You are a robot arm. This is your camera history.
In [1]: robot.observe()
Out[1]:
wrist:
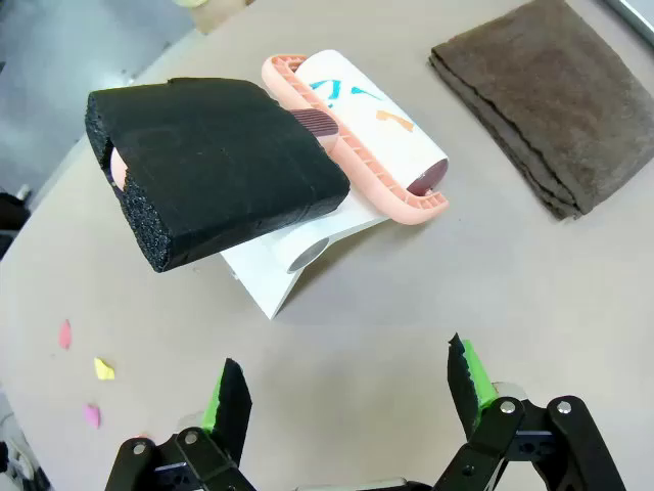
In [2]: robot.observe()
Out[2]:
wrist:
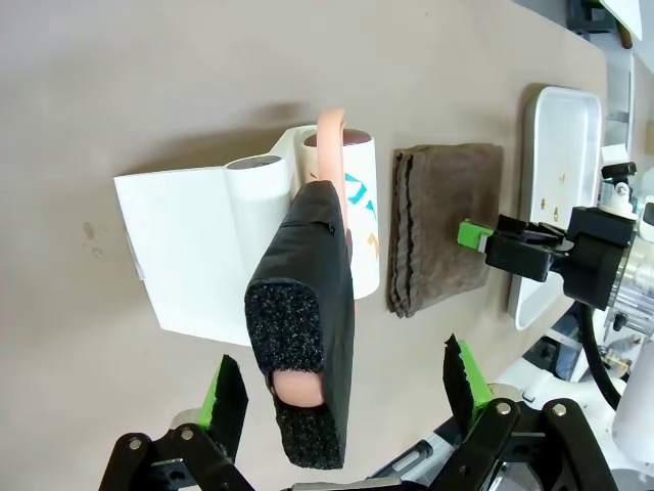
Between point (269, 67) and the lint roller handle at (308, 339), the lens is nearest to the lint roller handle at (308, 339).
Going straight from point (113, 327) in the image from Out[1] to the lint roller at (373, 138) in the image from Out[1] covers 245 mm.
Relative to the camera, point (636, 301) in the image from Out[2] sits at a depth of 220 mm.
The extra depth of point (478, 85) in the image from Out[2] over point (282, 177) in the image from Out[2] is 190 mm.
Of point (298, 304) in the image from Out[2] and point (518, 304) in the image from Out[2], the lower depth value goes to point (298, 304) in the image from Out[2].
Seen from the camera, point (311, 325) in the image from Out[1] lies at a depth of 243 mm.
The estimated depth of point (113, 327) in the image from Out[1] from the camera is 263 mm.
